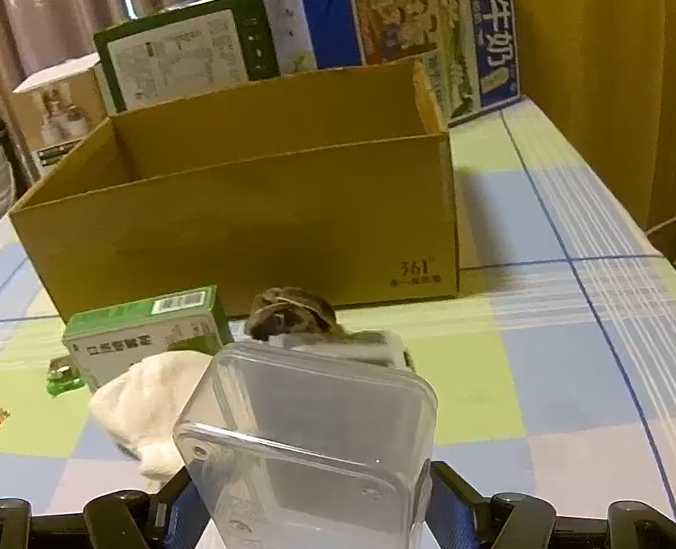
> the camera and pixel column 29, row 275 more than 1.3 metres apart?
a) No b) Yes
a)
